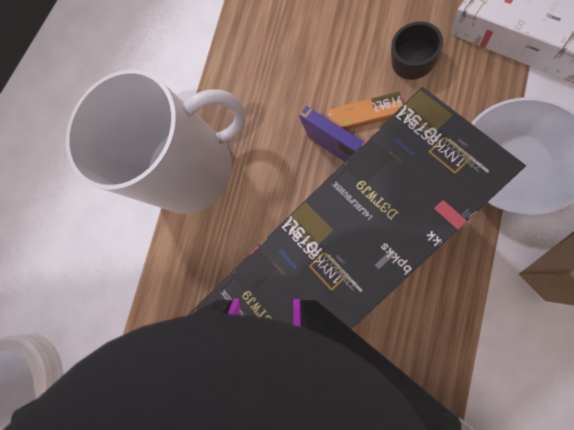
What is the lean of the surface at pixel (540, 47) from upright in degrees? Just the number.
0

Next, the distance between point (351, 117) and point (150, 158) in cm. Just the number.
19

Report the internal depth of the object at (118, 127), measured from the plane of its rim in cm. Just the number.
9

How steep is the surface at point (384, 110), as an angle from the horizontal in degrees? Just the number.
1

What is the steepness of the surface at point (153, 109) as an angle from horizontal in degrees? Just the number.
90

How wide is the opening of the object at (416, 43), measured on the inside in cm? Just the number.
3

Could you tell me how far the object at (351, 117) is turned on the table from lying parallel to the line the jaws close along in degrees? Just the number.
10

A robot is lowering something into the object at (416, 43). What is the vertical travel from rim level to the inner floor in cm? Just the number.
2

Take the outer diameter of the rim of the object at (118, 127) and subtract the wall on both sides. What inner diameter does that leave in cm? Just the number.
8

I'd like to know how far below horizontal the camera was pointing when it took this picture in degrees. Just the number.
73

